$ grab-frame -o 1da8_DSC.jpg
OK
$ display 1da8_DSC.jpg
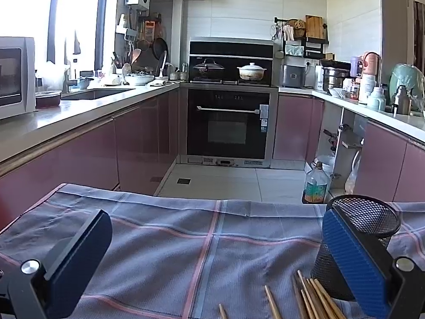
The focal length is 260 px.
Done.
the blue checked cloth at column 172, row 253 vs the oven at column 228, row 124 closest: The blue checked cloth.
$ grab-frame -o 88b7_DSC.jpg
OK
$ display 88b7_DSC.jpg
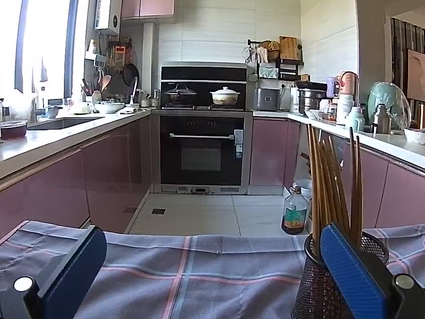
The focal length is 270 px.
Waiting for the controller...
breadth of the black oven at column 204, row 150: 0.8 meters.
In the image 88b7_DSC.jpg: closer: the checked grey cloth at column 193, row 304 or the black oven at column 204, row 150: The checked grey cloth.
